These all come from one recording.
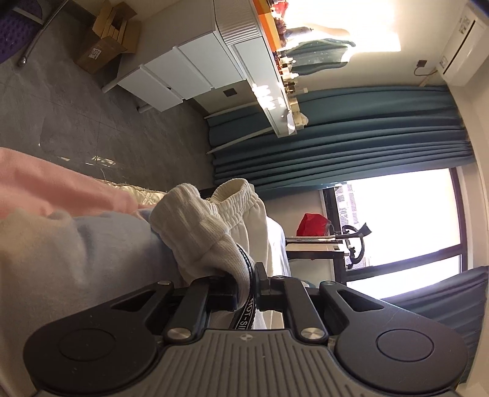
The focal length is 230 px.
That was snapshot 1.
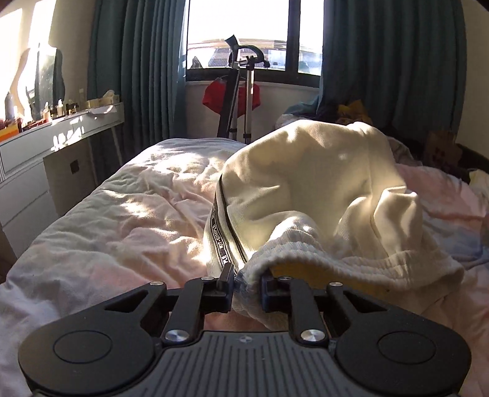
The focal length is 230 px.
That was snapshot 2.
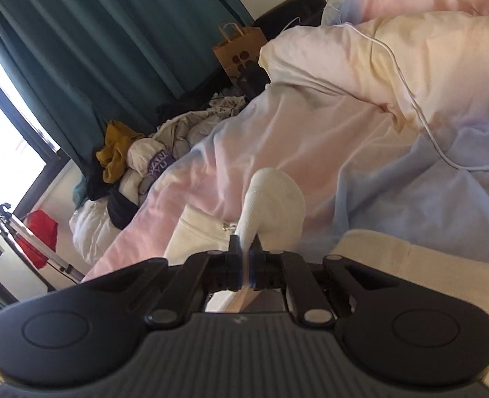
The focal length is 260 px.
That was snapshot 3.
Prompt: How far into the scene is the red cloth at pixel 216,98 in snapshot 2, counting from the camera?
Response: 1.35 metres

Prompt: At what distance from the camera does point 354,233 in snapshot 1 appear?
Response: 1.42 metres

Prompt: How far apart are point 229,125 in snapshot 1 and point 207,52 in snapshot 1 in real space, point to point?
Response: 1.16 metres

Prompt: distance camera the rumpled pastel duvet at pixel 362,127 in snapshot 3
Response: 0.30 metres

